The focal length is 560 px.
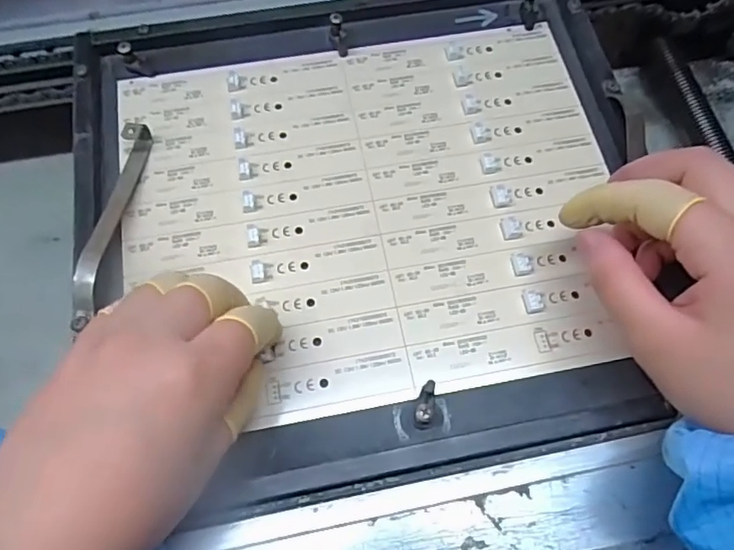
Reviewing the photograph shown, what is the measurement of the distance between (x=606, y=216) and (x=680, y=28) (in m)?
0.31

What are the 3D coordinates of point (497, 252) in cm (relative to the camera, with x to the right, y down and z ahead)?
(6.7, -1.1, 28.8)

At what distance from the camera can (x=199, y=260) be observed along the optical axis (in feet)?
0.93

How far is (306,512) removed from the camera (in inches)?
9.34

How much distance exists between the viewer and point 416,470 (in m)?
0.25

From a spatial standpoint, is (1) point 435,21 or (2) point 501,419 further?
(1) point 435,21

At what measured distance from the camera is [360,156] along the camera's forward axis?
0.31 m

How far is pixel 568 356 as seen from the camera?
0.27m

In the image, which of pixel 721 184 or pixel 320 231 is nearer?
pixel 721 184

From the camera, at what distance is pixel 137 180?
296mm

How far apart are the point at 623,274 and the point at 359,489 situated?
0.14 metres

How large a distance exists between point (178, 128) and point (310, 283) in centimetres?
11.9

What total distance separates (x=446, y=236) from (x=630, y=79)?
0.28 metres

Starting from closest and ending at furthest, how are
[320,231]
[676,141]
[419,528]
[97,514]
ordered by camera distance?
[97,514] < [419,528] < [320,231] < [676,141]

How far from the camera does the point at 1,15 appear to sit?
33.0 cm

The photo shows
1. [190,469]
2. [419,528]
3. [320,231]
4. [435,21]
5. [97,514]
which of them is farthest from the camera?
[435,21]

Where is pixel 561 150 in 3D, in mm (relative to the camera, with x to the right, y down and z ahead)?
(108, -69, 311)

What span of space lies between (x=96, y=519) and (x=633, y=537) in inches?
8.07

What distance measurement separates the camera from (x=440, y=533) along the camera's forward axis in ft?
0.76

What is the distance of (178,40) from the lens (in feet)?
1.08

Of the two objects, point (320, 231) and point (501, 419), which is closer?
point (501, 419)

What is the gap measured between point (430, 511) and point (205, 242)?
167 mm

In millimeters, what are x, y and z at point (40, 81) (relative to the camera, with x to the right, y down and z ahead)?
(-207, -123, 357)
